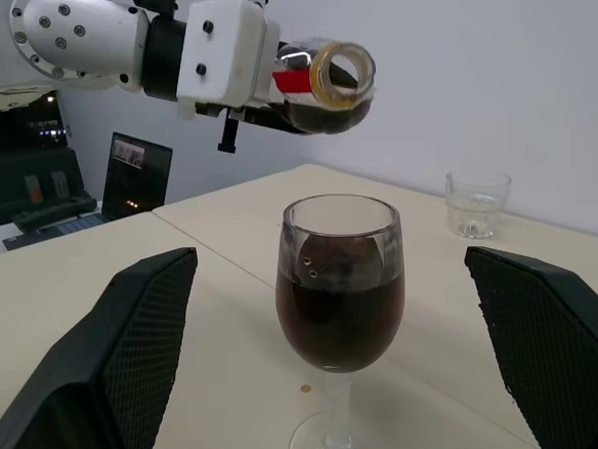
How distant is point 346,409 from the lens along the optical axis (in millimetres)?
273

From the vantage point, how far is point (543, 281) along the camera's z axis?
0.07 m

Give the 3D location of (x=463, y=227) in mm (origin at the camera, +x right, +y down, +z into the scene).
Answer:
(225, 3, 553)

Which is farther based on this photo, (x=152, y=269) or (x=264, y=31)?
(x=264, y=31)

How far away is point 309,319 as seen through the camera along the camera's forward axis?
0.20m

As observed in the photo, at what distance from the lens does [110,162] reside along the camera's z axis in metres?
1.02

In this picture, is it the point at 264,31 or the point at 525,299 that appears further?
the point at 264,31

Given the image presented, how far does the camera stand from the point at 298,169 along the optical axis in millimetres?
874

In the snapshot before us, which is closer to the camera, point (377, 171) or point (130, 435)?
point (130, 435)

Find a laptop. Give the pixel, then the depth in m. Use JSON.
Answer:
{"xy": [138, 170], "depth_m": 0.942}

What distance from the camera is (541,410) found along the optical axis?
7.5 centimetres

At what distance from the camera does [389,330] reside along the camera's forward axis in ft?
0.68

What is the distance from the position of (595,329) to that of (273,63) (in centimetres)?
17.5

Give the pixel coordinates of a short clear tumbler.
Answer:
(476,203)

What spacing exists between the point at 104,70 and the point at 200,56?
0.217 ft

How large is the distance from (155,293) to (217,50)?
142 mm

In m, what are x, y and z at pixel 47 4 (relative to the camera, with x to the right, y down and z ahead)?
(-0.129, -0.113, 0.201)

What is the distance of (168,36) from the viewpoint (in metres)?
0.22

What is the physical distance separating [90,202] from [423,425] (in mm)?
1053
